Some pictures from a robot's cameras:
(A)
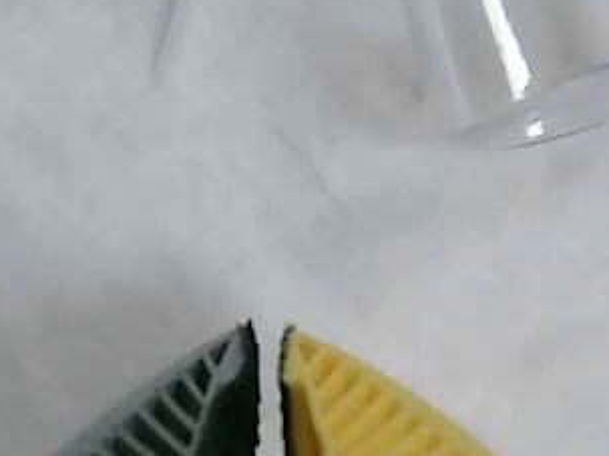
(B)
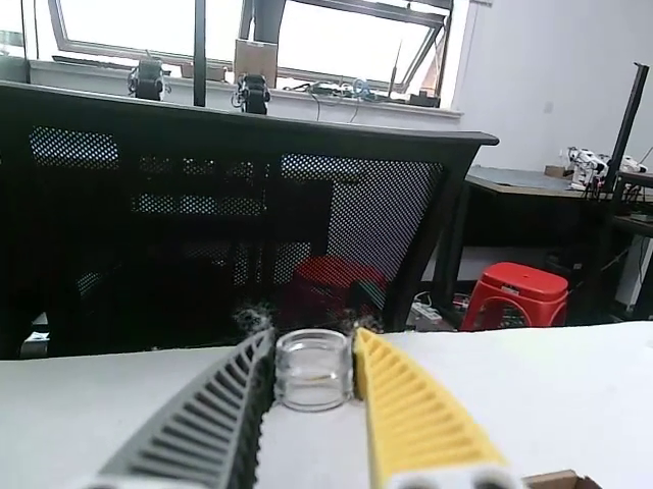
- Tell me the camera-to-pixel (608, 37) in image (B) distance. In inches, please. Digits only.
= 96.3
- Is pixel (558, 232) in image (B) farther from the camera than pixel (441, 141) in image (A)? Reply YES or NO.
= YES
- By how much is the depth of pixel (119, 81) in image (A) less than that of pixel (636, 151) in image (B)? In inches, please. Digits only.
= 88.9
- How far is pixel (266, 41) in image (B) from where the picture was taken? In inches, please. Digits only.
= 83.6
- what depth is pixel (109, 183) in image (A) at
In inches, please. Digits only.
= 7.2
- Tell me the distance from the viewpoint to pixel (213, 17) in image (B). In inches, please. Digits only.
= 83.1
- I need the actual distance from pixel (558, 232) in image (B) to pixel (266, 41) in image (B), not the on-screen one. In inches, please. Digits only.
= 66.4
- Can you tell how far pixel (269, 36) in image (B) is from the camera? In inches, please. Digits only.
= 83.1
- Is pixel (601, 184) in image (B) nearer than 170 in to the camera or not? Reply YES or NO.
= YES
